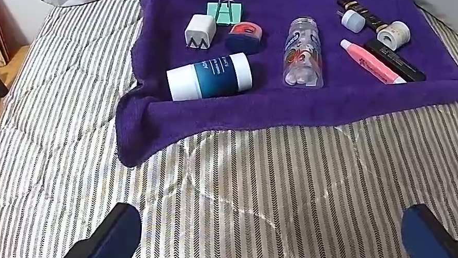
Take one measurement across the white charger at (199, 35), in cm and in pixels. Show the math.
Actual span ≈ 3.8 cm
Opposite edges: (199, 48), (201, 14)
Span in pixels = √((201 - 199)² + (48 - 14)²) = 34 px
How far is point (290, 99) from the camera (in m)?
0.271
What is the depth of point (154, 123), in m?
0.262
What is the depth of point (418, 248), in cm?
9.3
